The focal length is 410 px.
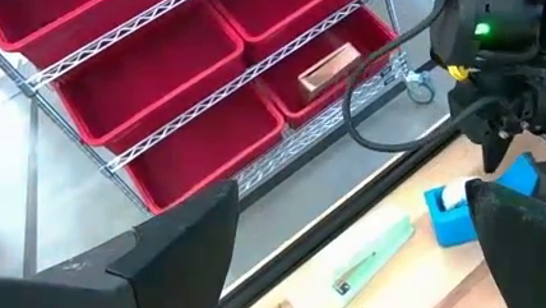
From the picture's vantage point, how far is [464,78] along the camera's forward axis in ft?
1.102

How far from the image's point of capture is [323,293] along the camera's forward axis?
1.516ft

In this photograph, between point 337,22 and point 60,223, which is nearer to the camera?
point 337,22

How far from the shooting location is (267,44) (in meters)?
1.383

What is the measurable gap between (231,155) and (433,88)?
89.9 cm

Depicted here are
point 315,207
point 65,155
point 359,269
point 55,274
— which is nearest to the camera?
point 55,274

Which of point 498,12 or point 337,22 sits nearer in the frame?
point 498,12

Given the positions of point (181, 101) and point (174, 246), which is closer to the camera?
point (174, 246)

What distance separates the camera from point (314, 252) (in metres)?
0.506

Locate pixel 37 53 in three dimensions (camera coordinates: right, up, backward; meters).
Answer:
(-0.617, 0.267, -1.128)

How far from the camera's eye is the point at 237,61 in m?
1.376

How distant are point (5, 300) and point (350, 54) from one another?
1536 millimetres

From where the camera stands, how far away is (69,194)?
94.39 inches

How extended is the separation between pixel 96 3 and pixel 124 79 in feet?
1.067

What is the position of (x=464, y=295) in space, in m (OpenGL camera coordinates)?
(0.186, -0.137, -0.390)

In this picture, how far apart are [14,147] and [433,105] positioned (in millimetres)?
2892

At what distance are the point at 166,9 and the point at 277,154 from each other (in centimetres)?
67.7

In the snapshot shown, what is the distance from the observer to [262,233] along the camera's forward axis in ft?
5.189

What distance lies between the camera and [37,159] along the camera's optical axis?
292.5 cm

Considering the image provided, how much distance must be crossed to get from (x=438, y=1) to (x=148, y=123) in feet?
3.768

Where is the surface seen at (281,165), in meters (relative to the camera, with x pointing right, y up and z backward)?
(0.037, -0.044, -1.660)

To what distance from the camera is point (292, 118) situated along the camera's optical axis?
1.515 m

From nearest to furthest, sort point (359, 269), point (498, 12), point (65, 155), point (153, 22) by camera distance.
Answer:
point (498, 12), point (359, 269), point (153, 22), point (65, 155)
